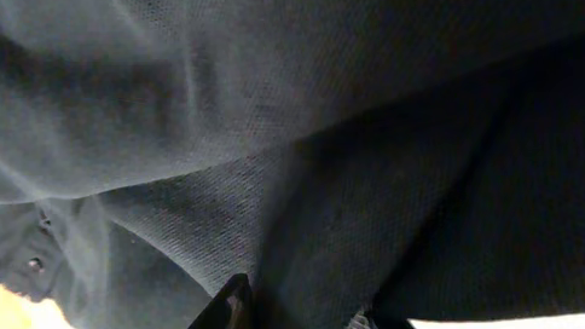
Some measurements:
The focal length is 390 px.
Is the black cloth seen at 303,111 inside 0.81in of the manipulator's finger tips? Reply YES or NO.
NO

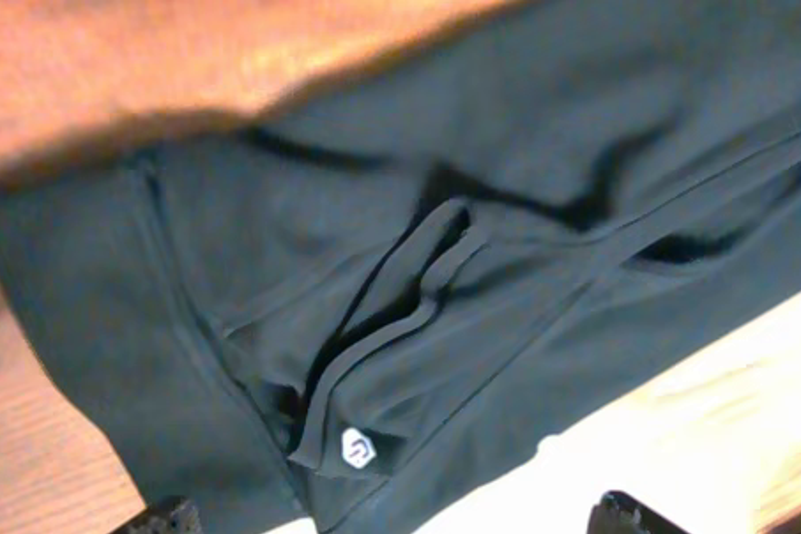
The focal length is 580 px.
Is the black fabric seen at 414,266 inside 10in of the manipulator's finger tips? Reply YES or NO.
YES

